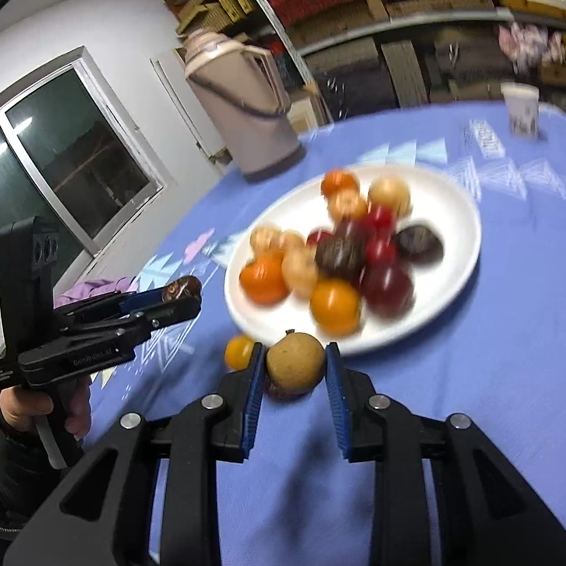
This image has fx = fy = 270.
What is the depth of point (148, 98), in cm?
110.1
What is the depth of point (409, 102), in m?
1.046
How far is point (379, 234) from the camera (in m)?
0.244
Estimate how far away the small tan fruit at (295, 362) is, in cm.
12.0
